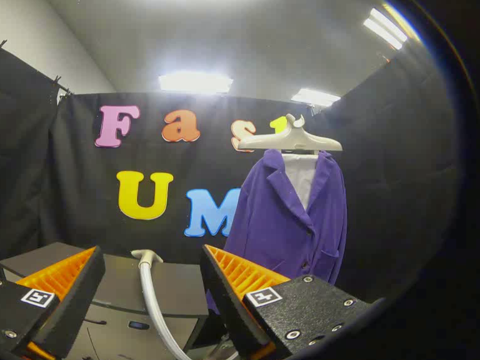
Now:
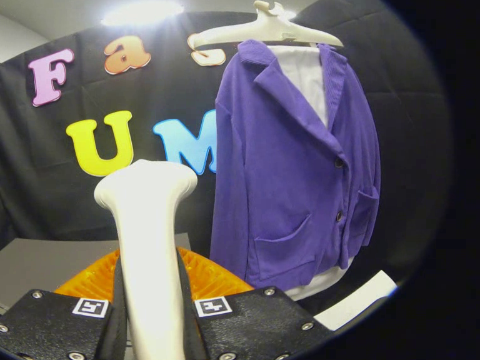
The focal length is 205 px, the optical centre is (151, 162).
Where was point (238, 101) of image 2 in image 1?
[254, 188]
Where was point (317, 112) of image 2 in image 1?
[301, 199]
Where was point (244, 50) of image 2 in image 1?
[266, 157]
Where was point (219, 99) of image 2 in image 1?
[244, 185]
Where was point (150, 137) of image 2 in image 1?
[182, 198]
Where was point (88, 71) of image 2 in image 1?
[148, 131]
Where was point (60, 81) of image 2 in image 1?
[123, 132]
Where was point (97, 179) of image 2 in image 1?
[130, 220]
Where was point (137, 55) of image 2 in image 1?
[189, 130]
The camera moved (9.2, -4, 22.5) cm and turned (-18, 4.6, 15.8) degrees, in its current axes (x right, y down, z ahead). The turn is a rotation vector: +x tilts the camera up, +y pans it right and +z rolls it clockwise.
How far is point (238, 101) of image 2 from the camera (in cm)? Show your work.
In image 1: (254, 188)
Lens distortion: too large to triangulate
Depth by eye ~ 30.1 cm
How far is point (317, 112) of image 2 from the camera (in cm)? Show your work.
In image 1: (301, 199)
Lens distortion: too large to triangulate
Depth by eye ~ 27.1 cm
